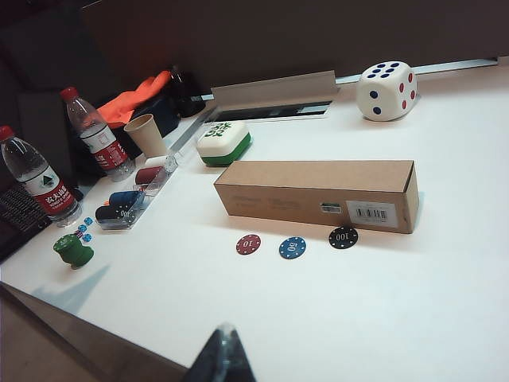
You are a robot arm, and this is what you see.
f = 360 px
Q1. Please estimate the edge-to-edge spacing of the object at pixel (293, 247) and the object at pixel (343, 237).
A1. 1.3 in.

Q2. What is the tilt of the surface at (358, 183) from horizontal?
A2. 0°.

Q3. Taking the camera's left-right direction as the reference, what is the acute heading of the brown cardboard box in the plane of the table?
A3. 29°.

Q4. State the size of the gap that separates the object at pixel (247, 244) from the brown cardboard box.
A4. 1.3 in.

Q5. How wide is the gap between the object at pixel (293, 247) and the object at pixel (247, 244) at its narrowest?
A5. 1.4 in.

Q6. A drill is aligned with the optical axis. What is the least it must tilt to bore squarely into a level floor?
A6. 56°.

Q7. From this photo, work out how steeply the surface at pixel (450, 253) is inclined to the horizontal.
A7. 0°.

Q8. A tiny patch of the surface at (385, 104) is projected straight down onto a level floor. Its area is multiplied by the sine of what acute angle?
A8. 1°.

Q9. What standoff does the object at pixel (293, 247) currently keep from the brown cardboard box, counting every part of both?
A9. 1.0 in.

